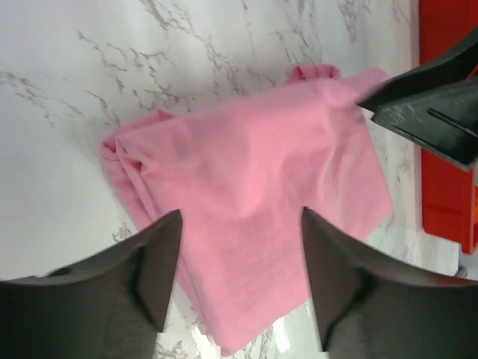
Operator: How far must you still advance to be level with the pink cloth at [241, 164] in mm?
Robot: 61
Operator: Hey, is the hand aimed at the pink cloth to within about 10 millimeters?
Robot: No
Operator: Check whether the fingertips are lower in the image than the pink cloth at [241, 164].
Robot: Yes
